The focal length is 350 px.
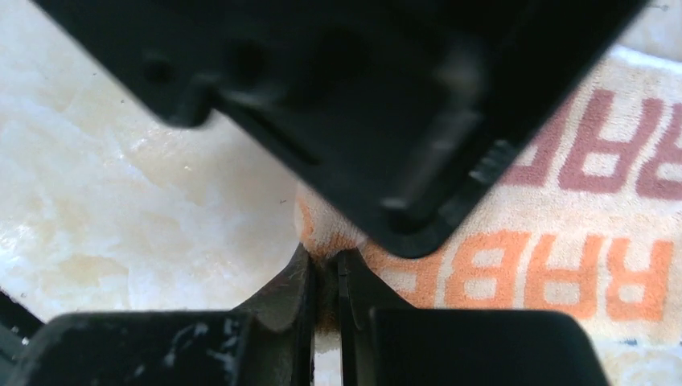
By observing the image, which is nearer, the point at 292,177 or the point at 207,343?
the point at 207,343

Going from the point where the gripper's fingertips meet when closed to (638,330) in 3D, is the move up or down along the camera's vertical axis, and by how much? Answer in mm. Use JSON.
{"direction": "down", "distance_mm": 46}

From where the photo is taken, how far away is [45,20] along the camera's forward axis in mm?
109

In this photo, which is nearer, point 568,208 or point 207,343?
point 207,343

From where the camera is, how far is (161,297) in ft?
0.482

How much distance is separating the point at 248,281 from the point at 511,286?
119 millimetres

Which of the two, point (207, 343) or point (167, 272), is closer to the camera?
point (207, 343)

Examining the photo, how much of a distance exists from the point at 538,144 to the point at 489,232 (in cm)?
4.1

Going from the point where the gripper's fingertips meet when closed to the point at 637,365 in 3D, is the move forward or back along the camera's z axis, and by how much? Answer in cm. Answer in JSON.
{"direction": "forward", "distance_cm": 7.6}

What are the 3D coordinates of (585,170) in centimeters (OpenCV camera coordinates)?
(10.5, -1.0, 14.8)

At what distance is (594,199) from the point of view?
6.01 inches

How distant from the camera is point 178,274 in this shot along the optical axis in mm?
145

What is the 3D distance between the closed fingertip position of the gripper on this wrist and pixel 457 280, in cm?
5.8

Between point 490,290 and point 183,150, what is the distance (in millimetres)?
143

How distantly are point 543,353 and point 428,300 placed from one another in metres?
0.129

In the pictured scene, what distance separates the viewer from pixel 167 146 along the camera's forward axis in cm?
12.8

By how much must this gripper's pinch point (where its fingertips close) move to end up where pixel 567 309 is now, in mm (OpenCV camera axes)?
(111, 34, 14)

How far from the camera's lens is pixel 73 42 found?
4.41 inches

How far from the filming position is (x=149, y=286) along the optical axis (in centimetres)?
14.4

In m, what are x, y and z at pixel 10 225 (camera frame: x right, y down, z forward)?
(-0.122, 0.011, 0.126)

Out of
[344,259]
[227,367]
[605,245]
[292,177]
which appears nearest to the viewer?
[227,367]

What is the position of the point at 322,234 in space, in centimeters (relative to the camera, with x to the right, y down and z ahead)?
(-0.7, 1.4, 12.8)

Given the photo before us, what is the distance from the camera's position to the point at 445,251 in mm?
149

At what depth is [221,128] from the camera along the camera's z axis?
0.129 metres

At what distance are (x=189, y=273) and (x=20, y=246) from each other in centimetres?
6.1

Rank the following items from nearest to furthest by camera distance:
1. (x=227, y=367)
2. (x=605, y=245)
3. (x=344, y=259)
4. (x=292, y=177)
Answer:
(x=227, y=367) → (x=344, y=259) → (x=292, y=177) → (x=605, y=245)

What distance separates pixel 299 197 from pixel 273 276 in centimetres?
4.3
